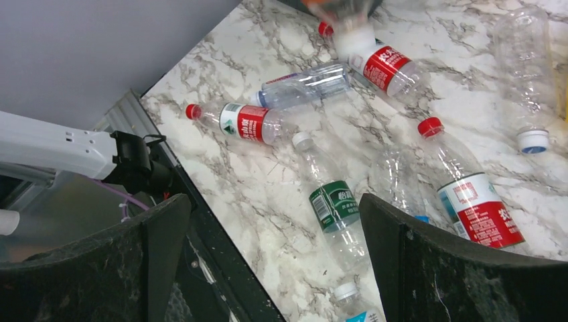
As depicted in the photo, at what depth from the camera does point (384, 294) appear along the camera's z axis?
4.50 inches

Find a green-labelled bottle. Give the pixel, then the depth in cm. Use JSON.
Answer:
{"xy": [335, 208], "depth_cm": 40.5}

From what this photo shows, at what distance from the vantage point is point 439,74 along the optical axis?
0.48 m

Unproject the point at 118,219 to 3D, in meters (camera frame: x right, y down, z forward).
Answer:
(-0.352, 0.118, 0.606)

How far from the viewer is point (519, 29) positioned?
0.46 m

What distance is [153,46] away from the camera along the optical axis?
68.6cm

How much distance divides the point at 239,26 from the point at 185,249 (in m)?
0.51

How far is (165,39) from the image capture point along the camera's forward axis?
69.3cm

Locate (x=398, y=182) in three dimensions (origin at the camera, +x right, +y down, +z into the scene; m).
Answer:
(0.174, 0.031, 0.449)

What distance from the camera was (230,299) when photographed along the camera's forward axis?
0.48 metres

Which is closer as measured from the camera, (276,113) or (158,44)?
(276,113)

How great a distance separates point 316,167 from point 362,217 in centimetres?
35.2

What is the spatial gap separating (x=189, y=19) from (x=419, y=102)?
1.830ft

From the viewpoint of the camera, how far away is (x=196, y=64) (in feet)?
2.25

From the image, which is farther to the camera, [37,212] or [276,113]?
[37,212]

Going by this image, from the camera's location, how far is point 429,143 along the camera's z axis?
1.482 feet

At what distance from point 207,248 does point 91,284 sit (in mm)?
472

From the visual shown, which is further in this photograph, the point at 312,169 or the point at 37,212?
the point at 37,212
